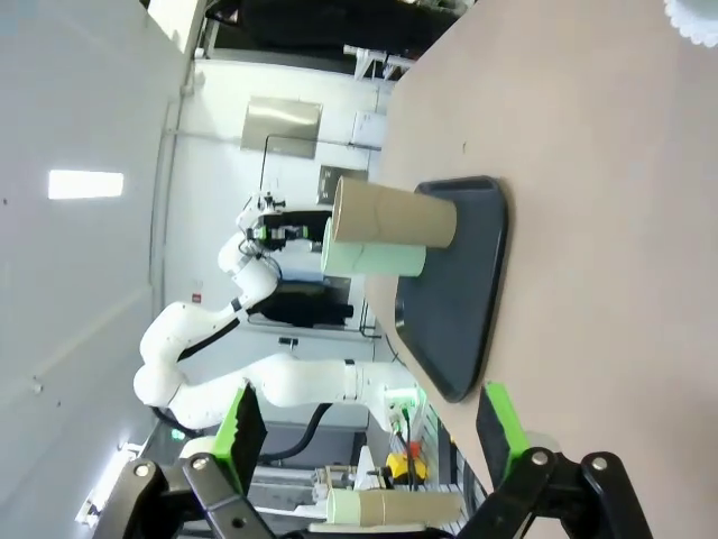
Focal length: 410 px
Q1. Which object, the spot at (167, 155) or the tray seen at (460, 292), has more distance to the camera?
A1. the spot at (167, 155)

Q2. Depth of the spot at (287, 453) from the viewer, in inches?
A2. 38.0 inches

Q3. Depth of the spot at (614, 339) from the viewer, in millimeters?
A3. 236 millimeters

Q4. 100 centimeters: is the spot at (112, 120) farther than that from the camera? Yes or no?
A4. yes

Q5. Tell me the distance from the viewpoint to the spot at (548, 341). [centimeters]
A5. 31.2 centimeters

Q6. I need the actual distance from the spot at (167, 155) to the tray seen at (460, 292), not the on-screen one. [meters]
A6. 4.059 meters

